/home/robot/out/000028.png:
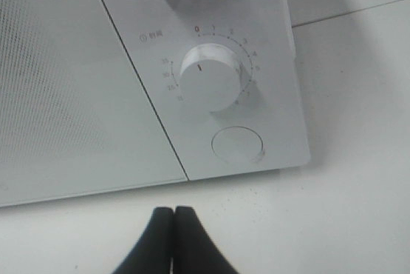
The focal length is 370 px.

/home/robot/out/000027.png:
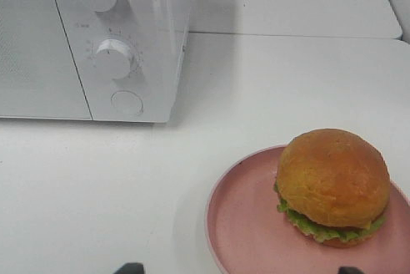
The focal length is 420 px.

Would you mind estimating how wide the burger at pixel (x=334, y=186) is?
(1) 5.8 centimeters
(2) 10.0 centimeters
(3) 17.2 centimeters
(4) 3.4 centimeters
(2)

